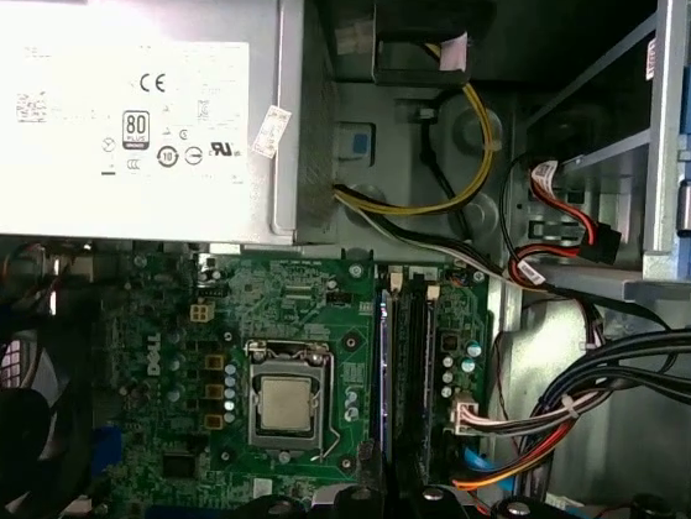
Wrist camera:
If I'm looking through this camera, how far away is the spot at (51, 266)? 25.6 cm.
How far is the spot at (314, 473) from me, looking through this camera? 29.7 cm.
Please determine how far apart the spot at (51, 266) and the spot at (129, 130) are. 14.1 cm.
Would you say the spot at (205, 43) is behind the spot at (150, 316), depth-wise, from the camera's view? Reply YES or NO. NO.
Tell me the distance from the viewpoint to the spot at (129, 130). 15.4 cm.
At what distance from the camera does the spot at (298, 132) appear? 15.1 cm.
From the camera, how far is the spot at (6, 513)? 19.8 cm.
